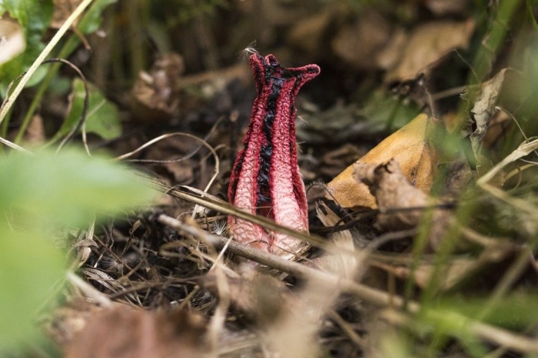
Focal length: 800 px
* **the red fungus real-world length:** 2.1 inches
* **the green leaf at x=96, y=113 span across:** 0.9 inches
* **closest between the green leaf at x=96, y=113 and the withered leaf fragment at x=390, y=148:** the withered leaf fragment
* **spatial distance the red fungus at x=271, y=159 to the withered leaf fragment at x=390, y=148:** 1.5 inches
